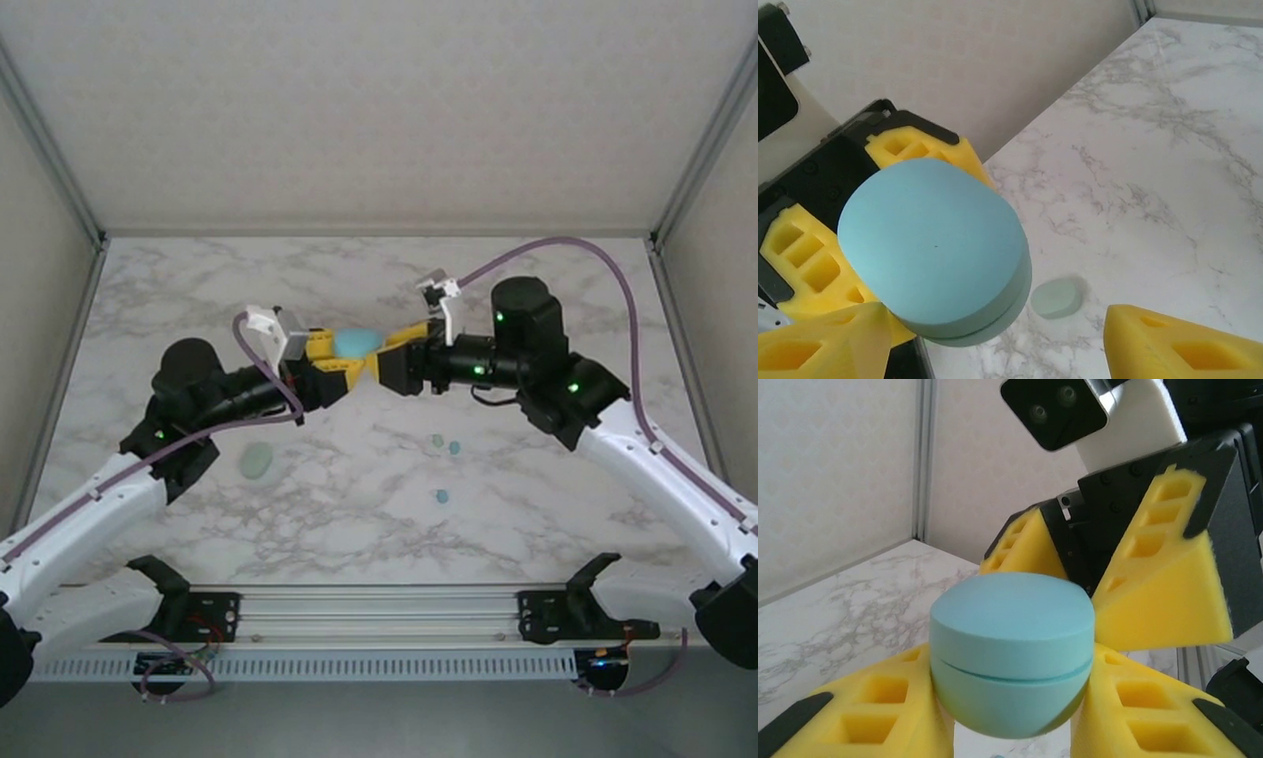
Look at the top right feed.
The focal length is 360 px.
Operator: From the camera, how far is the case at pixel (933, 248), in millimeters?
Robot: Somewhere near 86 mm.
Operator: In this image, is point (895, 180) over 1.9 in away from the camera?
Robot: Yes
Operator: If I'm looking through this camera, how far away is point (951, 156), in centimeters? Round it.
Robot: Somewhere near 13 cm.
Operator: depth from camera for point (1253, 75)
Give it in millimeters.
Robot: 512 mm or so.
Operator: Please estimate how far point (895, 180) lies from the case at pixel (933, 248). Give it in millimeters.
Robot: Close to 29 mm.
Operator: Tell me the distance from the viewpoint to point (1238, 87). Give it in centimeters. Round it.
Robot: 51 cm.
